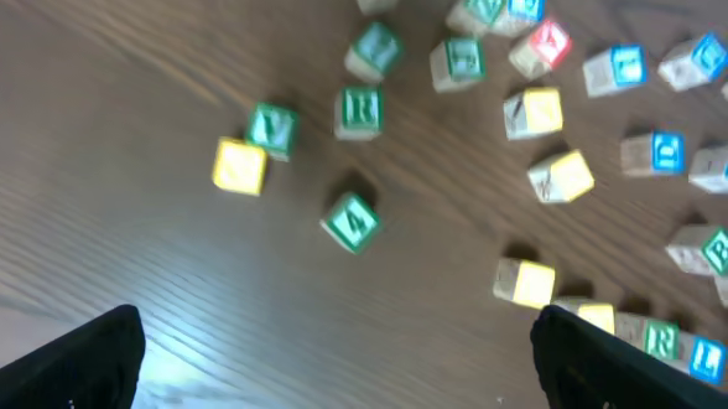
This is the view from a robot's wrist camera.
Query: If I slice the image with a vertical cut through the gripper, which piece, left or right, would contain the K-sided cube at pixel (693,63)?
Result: Right
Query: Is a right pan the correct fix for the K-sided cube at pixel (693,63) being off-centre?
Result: Yes
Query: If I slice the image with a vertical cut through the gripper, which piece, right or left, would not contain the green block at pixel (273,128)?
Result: Right
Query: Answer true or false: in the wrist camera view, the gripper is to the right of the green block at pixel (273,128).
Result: True
